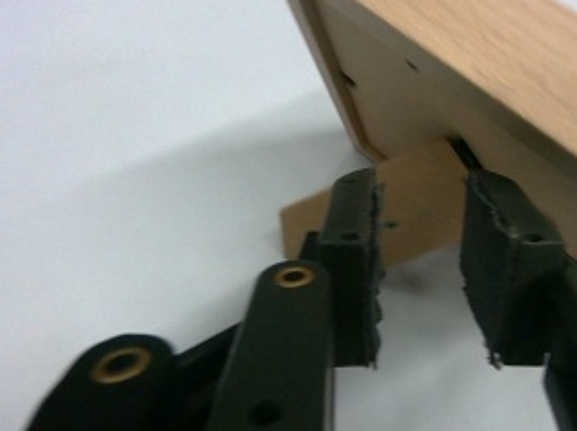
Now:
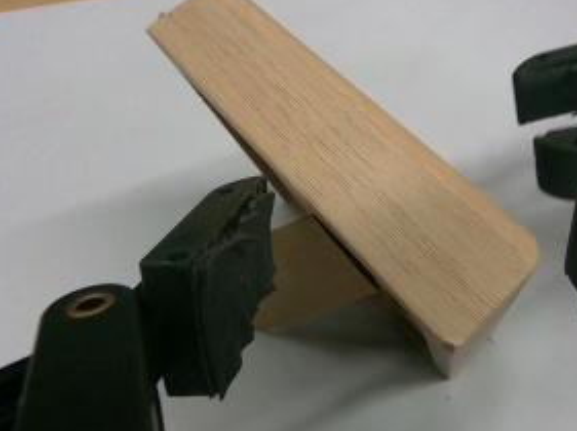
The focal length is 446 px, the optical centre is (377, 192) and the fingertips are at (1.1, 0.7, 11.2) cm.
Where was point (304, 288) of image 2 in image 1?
[421, 224]
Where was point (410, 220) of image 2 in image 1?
out of view
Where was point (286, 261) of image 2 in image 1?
[400, 197]
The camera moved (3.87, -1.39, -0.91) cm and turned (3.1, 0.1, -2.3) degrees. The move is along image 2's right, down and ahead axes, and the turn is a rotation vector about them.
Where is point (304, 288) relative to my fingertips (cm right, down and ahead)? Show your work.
Match in image 1: (421, 224)
Lens distortion: small
With the camera's turn undone = (421, 224) rotated by (-3.1, -0.1, 2.3) degrees = (419, 250)
Parallax in x = 419 − 304 = 115 px
Pixels from centre = 419 − 377 = 42 px
Depth = (focal length × move right − pixels from centre × move ahead) / parallax = (446 × 3.87 − 42 × (-0.91)) / 115 = (1726.02 − (-38.22)) / 115 = 1764.24 / 115 = 15.3 cm
Right of the camera = (x − centre x) × depth / focal length = (304 − 377) × 15.3 / 446 = -2.5 cm
Down from the camera = (y − centre y) × depth / focal length = (288 − 192) × 15.3 / 446 = 3.3 cm
Offset = (right, down, depth) − fingertips = (-2.5, 3.3, 15.3) − (1.1, 0.7, 11.2) = (-3.6, 2.6, 4.1) cm
Between the fingers? no
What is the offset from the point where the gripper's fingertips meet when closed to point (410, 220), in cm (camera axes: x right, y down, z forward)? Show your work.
Match in image 1: out of view, so can't triangulate
Estimated depth ≈ 9.2 cm
Right of the camera = (x − centre x) × depth / focal length = (410 − 377) × 9.2 / 446 = 0.7 cm
Down from the camera = (y − centre y) × depth / focal length = (220 − 192) × 9.2 / 446 = 0.6 cm
Offset = (right, down, depth) − fingertips = (0.7, 0.6, 9.2) − (1.1, 0.7, 11.2) = (-0.4, -0.1, -2.0) cm
Between the fingers? yes
